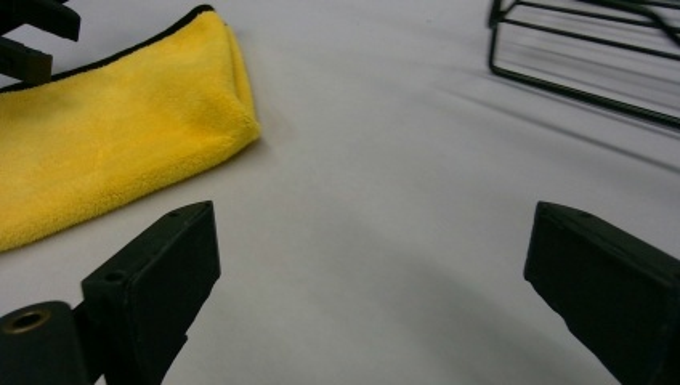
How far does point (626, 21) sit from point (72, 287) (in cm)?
34.2

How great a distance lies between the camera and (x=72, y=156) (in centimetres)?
21.8

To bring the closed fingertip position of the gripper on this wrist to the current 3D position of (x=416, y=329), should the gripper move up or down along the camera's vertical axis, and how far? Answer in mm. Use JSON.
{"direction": "down", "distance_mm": 46}

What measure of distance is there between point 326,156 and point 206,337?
0.106 m

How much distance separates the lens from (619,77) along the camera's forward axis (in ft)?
0.609

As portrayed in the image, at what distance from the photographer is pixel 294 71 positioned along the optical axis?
0.247 meters

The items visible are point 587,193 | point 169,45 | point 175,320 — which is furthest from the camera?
point 169,45

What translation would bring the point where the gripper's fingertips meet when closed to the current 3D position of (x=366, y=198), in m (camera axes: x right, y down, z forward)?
(0.005, -0.004, 0.061)

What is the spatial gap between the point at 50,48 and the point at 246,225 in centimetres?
34.5

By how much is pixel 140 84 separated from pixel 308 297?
0.202 metres

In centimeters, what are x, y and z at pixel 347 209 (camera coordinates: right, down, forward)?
(0.4, 0.8, 17.1)

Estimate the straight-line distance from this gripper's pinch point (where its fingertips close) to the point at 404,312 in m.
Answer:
0.051

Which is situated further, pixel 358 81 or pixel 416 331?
pixel 358 81

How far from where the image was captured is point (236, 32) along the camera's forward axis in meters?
0.297

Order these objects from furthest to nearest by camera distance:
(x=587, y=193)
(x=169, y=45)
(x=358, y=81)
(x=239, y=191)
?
(x=169, y=45)
(x=358, y=81)
(x=239, y=191)
(x=587, y=193)

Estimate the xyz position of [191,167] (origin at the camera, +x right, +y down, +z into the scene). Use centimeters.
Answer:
(-8.4, -1.4, 19.8)

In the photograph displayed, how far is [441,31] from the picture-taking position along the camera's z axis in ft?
0.788

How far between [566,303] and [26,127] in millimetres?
327

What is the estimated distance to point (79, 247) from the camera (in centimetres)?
19.1

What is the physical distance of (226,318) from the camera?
151 millimetres

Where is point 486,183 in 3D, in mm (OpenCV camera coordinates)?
(69, -4, 164)

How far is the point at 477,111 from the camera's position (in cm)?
19.2

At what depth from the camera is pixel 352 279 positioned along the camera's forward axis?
150 millimetres

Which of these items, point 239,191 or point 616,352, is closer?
point 616,352

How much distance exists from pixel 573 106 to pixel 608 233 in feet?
0.445

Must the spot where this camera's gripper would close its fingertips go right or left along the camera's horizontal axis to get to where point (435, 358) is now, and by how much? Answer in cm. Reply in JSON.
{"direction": "right", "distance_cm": 2.6}
